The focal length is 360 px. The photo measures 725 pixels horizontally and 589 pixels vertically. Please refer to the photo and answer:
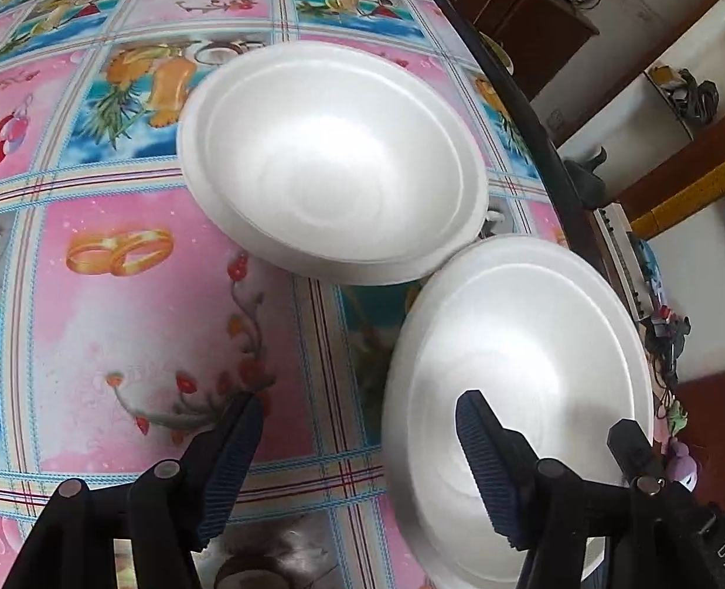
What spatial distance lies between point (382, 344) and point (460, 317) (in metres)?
0.037

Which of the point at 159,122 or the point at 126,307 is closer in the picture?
the point at 126,307

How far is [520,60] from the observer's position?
1083mm

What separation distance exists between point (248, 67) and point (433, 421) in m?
0.179

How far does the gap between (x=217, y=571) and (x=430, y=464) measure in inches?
4.01

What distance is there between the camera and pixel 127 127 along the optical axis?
0.503 ft

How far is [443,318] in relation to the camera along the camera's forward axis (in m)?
0.128

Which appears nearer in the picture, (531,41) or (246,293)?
(246,293)

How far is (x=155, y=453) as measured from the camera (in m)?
0.114

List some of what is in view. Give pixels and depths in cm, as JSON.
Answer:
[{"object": "fruit-print table", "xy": [82, 269], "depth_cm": 12.5}]

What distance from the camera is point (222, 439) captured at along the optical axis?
82 mm

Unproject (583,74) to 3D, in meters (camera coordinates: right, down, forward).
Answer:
(0.885, -0.885, 1.046)

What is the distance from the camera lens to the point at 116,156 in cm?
14.6

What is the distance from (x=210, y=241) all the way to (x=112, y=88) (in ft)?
0.452

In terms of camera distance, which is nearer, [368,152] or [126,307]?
[126,307]

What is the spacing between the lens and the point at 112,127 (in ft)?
0.492

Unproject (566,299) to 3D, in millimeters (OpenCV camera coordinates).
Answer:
(97, 2, 153)

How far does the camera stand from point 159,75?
0.562 feet
